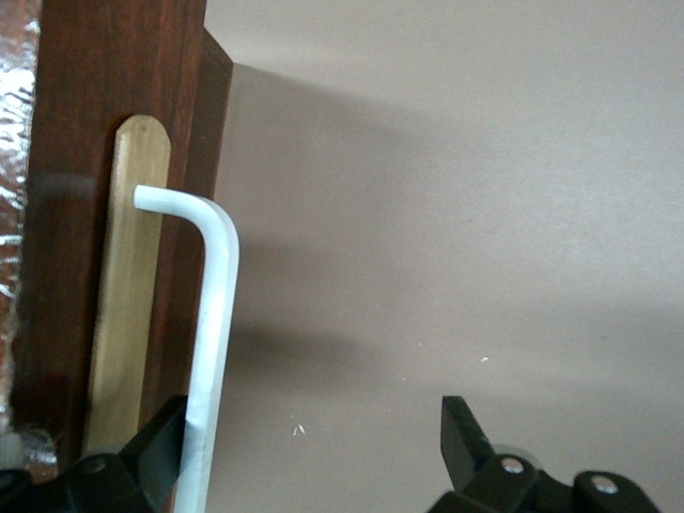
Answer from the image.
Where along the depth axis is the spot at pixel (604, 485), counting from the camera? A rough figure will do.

It's 10 cm away.

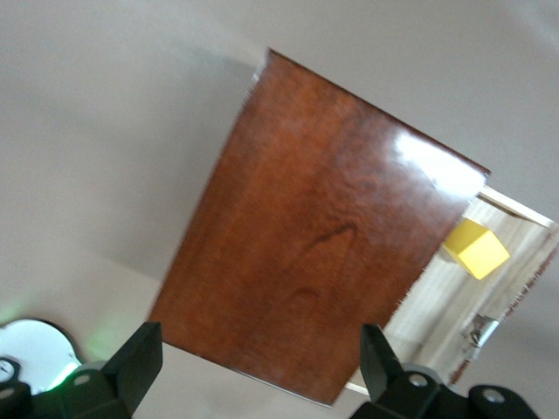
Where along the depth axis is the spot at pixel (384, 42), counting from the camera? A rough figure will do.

It's 51 cm away.

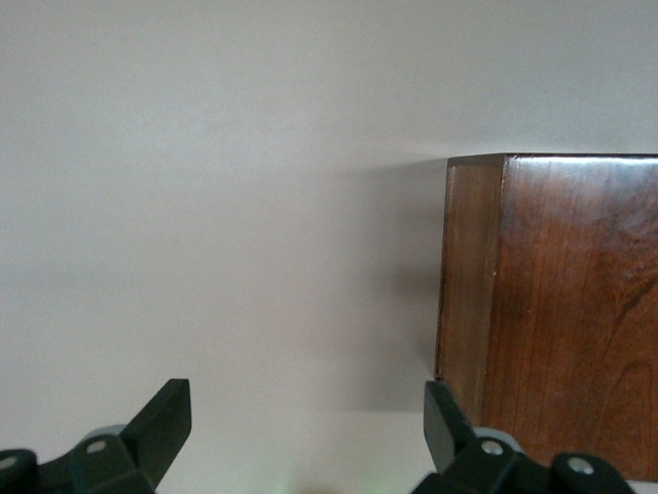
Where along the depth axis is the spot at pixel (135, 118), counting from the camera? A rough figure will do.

It's 58 cm away.

